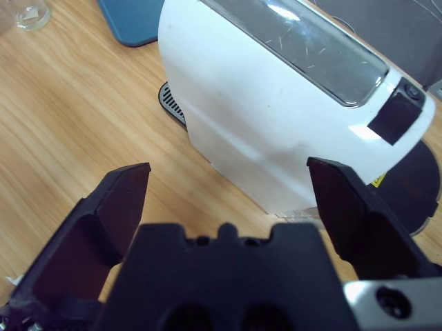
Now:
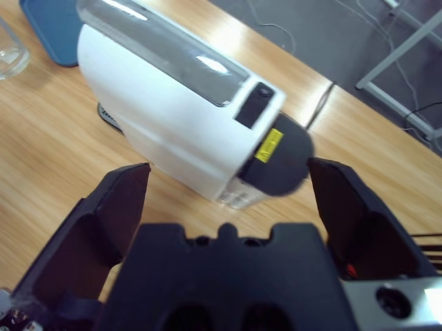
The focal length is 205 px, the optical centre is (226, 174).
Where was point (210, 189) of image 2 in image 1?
[277, 203]
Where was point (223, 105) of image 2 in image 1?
[352, 105]
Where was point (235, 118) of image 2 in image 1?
[368, 125]
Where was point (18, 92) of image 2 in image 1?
[78, 69]
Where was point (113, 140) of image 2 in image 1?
[169, 130]
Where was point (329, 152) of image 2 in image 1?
hidden
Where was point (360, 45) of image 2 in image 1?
[433, 46]
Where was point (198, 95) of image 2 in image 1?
[317, 88]
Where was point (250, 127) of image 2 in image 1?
[389, 140]
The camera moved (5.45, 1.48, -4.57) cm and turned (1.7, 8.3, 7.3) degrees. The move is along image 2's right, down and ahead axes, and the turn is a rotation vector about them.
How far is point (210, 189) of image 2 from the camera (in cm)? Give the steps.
Same point in image 1: (277, 203)
Lens distortion: small
Without the rotation = (277, 203) rotated by (-1.7, -8.3, -7.3) degrees = (250, 204)
Parallax in x = 250 - 210 = 40 px
Pixels from centre = 250 - 226 = 24 px
Depth = (focal length * move right - pixels from centre * move ahead) / parallax = (205 * 5.45 - 24 * (-4.57)) / 40 = (1117.25 - (-109.68)) / 40 = 1226.93 / 40 = 30.7 cm
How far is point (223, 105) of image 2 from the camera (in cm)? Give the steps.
Same point in image 1: (352, 105)
Lens distortion: small
Without the rotation = (352, 105) rotated by (-1.7, -8.3, -7.3) degrees = (305, 104)
Parallax in x = 305 - 223 = 82 px
Pixels from centre = 305 - 226 = 79 px
Depth = (focal length * move right - pixels from centre * move ahead) / parallax = (205 * 5.45 - 79 * (-4.57)) / 82 = (1117.25 - (-361.03)) / 82 = 1478.28 / 82 = 18.0 cm
